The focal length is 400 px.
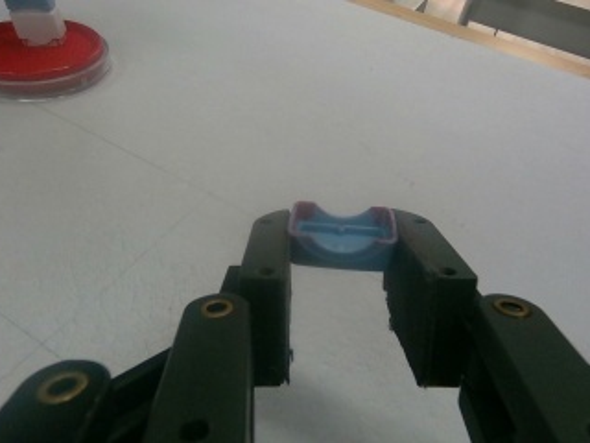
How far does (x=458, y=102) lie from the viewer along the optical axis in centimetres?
28.5

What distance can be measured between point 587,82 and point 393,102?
0.193m

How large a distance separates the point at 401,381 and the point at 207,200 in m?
0.116

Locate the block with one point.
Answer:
(34, 17)

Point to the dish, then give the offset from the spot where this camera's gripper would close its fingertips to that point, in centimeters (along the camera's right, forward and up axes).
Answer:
[35, 58], offset (-16.3, 12.5, 10.2)

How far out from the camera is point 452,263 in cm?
7.4

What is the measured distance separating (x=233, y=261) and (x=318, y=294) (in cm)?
3.9

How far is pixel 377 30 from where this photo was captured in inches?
13.92

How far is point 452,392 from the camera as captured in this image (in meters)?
0.143

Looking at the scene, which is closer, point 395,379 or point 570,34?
point 395,379

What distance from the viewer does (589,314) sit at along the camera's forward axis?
17.3 centimetres

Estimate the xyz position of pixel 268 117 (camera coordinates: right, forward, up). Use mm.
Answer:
(-16, 245, 64)

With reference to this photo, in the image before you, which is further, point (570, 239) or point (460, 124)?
point (460, 124)

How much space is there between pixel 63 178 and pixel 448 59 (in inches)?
11.75

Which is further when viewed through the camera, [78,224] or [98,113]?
[98,113]

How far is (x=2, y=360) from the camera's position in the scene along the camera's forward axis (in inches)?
5.28

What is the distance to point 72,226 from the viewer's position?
0.174 metres

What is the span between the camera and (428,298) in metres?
0.070

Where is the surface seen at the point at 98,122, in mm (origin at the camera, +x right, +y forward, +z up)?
(-109, 224, 55)
